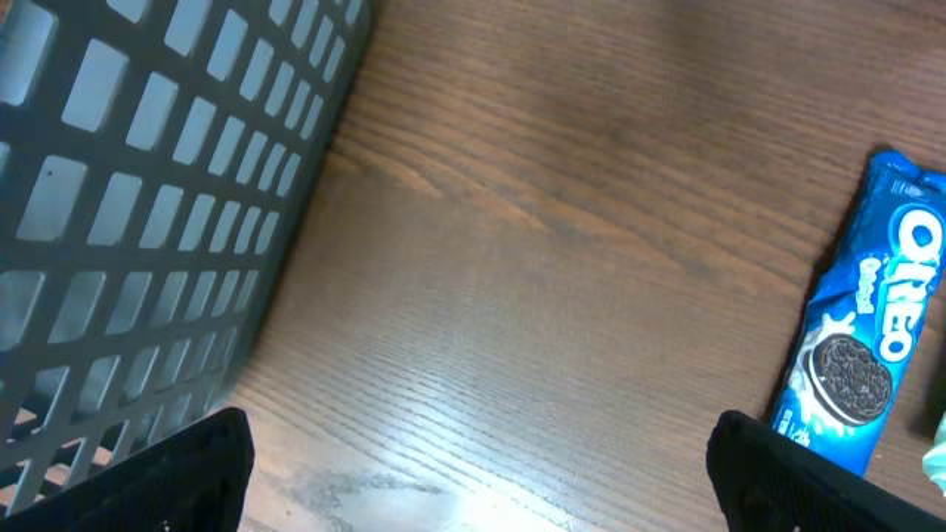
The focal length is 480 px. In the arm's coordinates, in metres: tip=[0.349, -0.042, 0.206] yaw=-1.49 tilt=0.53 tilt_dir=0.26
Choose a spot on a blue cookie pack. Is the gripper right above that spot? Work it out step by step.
Blue cookie pack: at (865, 312)
Where the gripper would land: (509, 341)
Gap right in the picture ≈ 0.195 m
Gap up in the picture ≈ 0.022 m
Picture right, in the arm's axes = (cos(yaw), sin(yaw)) = (cos(-1.49), sin(-1.49)) = (0.081, -0.997)
Picture up, in the arm's axes = (-sin(yaw), cos(yaw)) = (0.997, 0.081)
Move = gap right × picture right + gap up × picture up = 0.195 × (0.081, -0.997) + 0.022 × (0.997, 0.081) = (0.038, -0.193) m
Goal = tip + move = (0.349, -0.042) + (0.038, -0.193) = (0.387, -0.235) m
Distance to move = √(0.038² + (-0.193)²) = 0.197 m
Lined up (within 0.02 m)? 0.197 ≥ 0.02, so no
